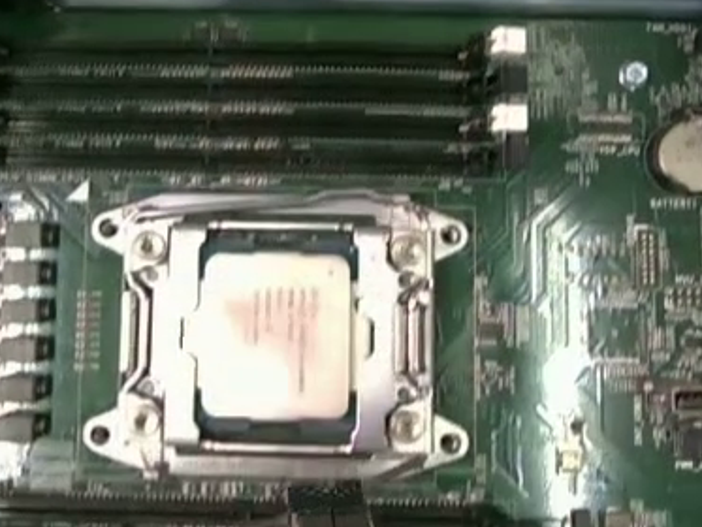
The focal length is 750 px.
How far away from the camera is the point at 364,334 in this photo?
0.199 meters

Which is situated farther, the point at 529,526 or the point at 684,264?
the point at 684,264

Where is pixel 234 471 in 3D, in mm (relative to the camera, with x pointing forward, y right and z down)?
(199, -31, 55)

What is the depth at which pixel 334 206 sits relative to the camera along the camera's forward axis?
8.03 inches

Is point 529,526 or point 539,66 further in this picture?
point 539,66

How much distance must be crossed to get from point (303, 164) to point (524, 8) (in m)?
0.076

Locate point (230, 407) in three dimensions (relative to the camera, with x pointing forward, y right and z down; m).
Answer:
(0.194, -0.031, 0.037)

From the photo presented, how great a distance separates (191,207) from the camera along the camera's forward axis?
20.0 cm

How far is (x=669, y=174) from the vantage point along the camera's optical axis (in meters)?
0.209

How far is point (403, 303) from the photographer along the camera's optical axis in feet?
0.659

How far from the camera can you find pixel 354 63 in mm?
207

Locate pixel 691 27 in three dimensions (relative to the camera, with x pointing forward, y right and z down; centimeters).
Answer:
(21.8, 9.7, -6.8)

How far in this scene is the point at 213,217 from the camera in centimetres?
20.1

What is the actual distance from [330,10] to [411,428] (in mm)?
117

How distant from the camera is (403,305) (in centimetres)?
20.1

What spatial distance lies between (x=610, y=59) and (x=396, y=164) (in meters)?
0.069

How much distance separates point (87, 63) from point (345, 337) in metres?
0.105

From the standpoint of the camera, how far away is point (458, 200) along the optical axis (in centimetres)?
21.0

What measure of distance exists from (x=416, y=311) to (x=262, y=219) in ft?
0.157

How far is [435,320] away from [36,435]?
112 millimetres
